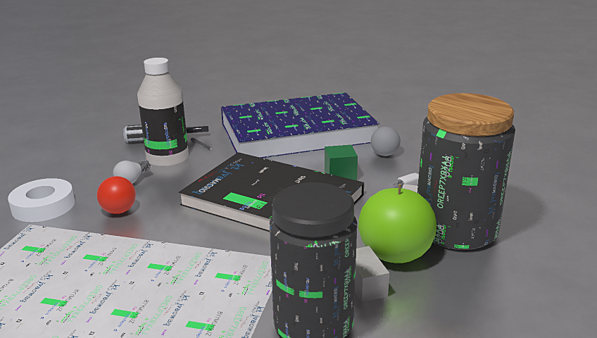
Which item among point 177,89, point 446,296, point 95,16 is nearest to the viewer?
point 446,296

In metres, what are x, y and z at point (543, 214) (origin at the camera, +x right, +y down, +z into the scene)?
(0.275, 0.051, 0.685)

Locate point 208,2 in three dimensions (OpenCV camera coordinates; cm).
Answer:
(-26.1, -48.0, 175.5)

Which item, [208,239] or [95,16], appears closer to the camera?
[208,239]

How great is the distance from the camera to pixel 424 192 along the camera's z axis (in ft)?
2.036

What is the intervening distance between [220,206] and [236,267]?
0.334ft

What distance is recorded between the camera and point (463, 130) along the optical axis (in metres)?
0.565

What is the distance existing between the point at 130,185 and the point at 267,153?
0.207m

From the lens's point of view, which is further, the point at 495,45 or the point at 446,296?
the point at 495,45

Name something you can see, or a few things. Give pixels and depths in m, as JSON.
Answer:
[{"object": "bottle", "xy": [162, 115], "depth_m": 0.776}, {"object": "ball", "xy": [385, 141], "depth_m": 0.801}]

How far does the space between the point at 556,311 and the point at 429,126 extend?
204 mm

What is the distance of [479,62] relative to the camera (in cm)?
120.2

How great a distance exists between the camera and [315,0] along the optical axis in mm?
1761

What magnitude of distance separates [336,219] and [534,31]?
3.776 feet

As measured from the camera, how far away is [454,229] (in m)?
0.609

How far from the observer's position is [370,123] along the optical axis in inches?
33.67

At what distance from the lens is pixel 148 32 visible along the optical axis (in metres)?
1.448

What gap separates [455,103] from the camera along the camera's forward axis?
0.603 m
